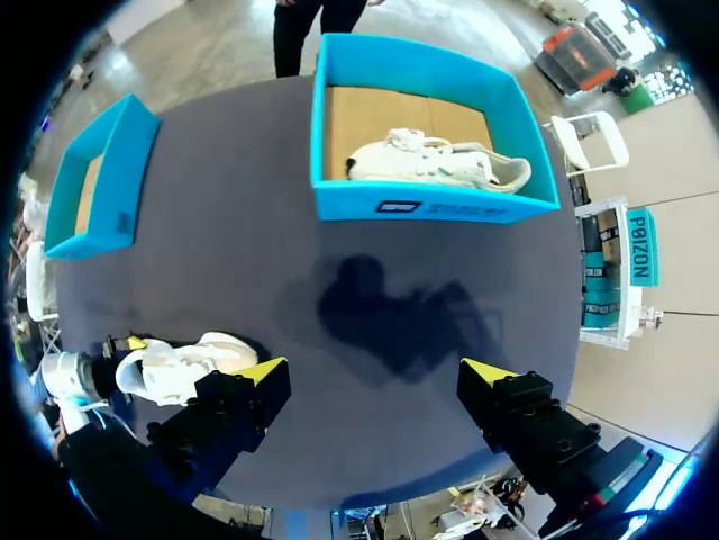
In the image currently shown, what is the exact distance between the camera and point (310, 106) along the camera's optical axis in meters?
0.349

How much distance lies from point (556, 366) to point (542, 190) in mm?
454

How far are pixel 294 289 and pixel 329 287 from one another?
0.054 m

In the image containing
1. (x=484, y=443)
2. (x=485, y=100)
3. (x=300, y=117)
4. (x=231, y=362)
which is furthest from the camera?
(x=484, y=443)

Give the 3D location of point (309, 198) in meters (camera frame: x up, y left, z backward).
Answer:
(0.124, 0.105, -0.351)

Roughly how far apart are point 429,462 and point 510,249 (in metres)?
0.488

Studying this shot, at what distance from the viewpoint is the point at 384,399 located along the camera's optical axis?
14.63 inches

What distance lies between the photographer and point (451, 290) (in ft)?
1.295

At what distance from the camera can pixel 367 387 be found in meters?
0.366

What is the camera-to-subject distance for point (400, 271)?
37.8 centimetres

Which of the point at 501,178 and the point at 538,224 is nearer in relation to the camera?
the point at 501,178

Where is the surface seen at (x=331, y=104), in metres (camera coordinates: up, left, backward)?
(0.321, 0.081, -0.350)

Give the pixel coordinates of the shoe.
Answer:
(179, 367)

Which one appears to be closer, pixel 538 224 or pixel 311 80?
pixel 311 80

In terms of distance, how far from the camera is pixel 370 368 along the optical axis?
367mm

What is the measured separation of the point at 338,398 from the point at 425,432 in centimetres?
19.1

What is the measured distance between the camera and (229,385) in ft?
0.210

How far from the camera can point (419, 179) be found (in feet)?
0.991
